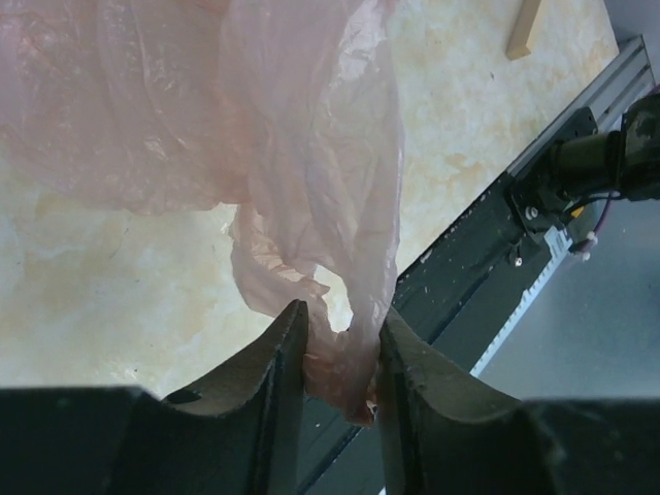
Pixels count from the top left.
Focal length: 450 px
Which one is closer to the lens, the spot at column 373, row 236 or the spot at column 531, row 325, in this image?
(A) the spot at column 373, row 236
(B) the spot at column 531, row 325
A
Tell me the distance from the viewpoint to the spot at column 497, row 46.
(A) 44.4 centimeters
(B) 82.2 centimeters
A
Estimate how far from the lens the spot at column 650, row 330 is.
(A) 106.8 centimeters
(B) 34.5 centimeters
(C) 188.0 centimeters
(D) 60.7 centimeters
D
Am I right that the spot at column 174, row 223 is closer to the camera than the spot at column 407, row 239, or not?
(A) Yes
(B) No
A
